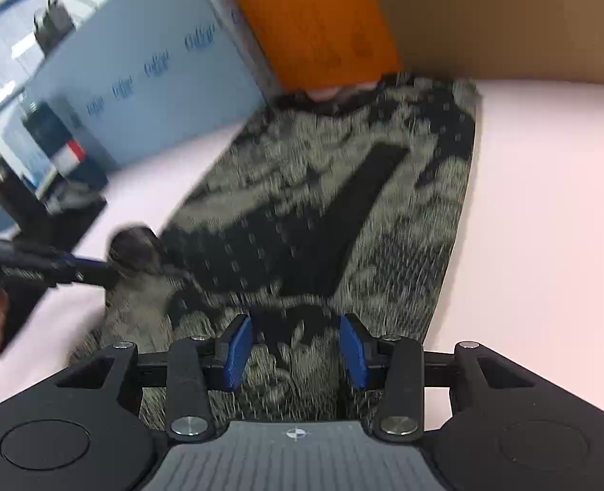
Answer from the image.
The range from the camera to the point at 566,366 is 12.6 cm.
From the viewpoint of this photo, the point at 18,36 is 185.0 cm away.
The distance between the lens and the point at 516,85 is 28.3 cm.
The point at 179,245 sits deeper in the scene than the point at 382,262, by 11.6 cm.
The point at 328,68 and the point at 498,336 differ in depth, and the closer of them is the point at 498,336.
